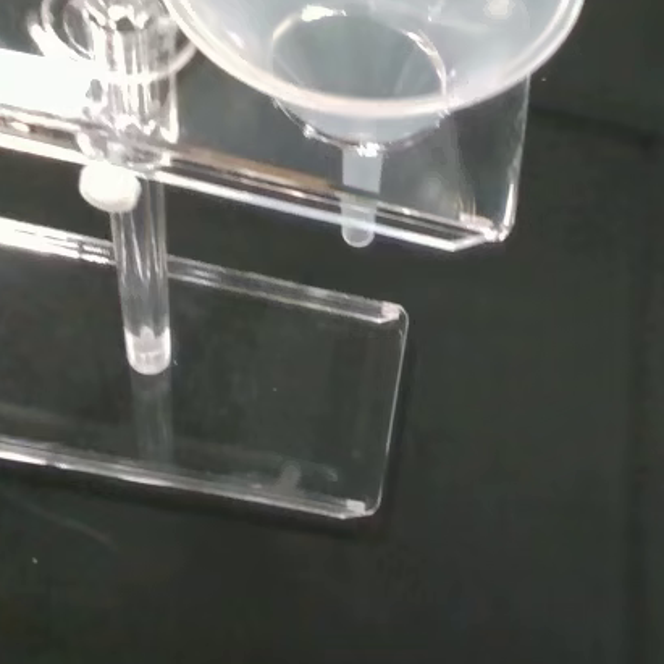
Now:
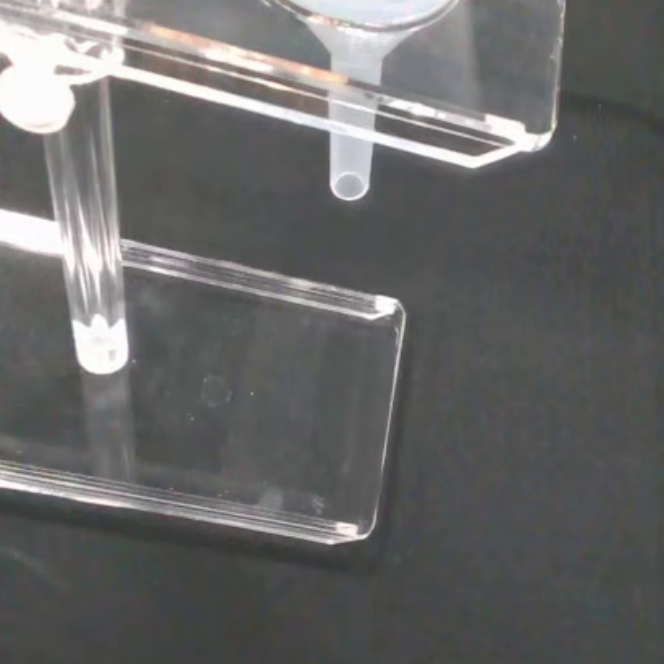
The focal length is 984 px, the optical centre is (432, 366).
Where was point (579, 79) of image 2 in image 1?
[570, 96]
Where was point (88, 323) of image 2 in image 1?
[137, 334]
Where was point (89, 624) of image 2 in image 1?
[141, 583]
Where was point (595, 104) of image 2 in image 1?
[584, 119]
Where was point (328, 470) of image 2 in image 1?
[340, 455]
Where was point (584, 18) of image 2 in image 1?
[577, 36]
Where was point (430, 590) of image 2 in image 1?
[425, 557]
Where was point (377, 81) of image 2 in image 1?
[377, 187]
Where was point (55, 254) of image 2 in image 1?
[111, 266]
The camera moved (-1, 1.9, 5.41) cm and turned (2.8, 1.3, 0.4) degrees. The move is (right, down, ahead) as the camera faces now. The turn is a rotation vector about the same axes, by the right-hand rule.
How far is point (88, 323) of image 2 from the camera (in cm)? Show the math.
Same point in image 1: (137, 334)
Lens distortion: small
With the camera's turn undone = (137, 334) rotated by (-2.8, -1.3, -0.4) degrees = (113, 384)
Parallax in y = 384 - 323 = 61 px
Pixels from centre = 384 - 366 = 18 px
Depth = (focal length · move down - pixels from centre · move ahead) / parallax = (984 · 1.9 - 18 · 5.41) / 61 = (1869.6 - 97.38) / 61 = 1772.22 / 61 = 29.1 cm
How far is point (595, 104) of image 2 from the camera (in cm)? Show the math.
Same point in image 1: (584, 119)
Lens distortion: small
With the camera's turn undone = (584, 119) rotated by (-2.8, -1.3, -0.4) degrees = (558, 169)
Parallax in y = 169 - 104 = 65 px
Pixels from centre = 169 - 366 = -197 px
Depth = (focal length · move down - pixels from centre · move ahead) / parallax = (984 · 1.9 - (-197) · 5.41) / 65 = (1869.6 - (-1065.77)) / 65 = 2935.37 / 65 = 45.2 cm
